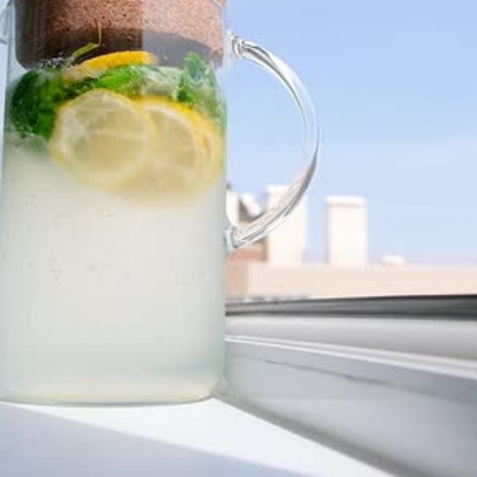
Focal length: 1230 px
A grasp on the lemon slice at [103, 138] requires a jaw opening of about 47 mm.
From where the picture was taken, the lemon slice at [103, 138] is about 570 mm away.
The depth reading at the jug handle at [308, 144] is 651 mm.
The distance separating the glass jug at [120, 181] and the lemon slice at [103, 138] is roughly 21 mm.
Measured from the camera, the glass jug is 568 mm away.
